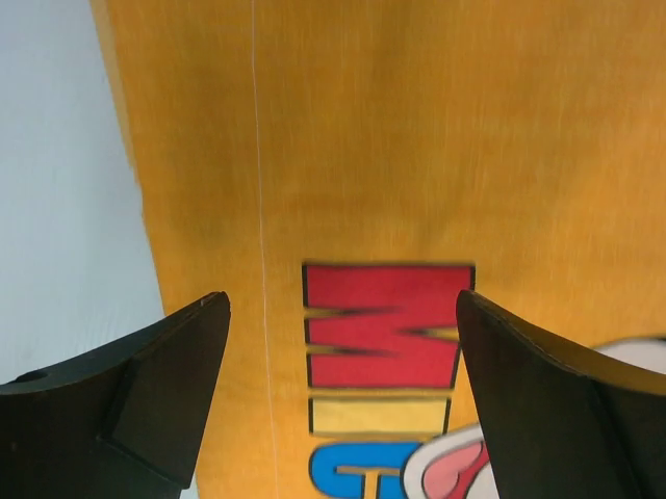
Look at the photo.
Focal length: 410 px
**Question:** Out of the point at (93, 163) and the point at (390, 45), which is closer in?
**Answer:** The point at (390, 45)

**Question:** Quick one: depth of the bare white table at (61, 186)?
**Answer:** Approximately 15.8 centimeters

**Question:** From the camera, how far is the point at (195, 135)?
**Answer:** Approximately 14.7 centimeters

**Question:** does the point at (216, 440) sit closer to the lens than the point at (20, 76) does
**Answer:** No

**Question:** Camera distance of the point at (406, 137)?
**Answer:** Approximately 14.6 centimeters

